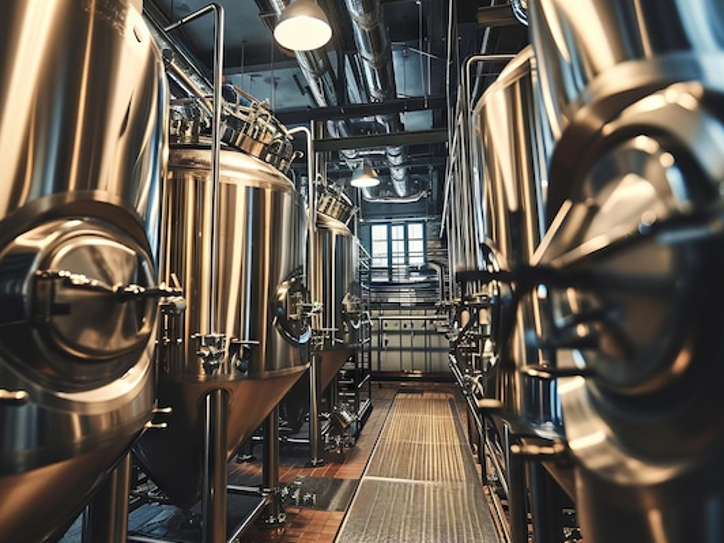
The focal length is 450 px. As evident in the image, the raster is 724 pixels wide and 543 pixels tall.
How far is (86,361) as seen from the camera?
858 mm

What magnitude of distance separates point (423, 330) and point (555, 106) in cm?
768

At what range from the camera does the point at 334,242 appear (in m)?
3.99

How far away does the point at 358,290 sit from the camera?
16.1 ft

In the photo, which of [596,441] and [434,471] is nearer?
[596,441]

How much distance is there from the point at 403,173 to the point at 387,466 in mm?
4217

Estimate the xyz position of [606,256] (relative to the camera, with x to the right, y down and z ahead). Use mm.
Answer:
(228, -14, 435)

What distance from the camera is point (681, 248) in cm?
34

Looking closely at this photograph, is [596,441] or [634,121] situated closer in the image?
[634,121]

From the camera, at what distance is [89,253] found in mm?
869

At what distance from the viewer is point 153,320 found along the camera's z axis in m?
1.07

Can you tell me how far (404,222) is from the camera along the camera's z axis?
8.99 m

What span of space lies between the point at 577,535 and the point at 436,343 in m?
6.32

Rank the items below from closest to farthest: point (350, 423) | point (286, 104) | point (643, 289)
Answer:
1. point (643, 289)
2. point (350, 423)
3. point (286, 104)

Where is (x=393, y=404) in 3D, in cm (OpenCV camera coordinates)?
(40, 172, 586)

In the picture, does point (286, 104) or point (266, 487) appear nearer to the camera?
point (266, 487)

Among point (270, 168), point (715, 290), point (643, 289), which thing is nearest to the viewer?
point (715, 290)

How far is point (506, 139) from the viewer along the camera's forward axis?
3.71 ft

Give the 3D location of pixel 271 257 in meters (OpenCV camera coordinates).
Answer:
(-0.40, -0.06, 1.96)

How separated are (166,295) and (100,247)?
18 cm

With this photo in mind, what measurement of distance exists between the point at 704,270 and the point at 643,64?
195 mm

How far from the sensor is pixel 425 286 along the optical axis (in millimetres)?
8143

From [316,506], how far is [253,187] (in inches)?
76.2
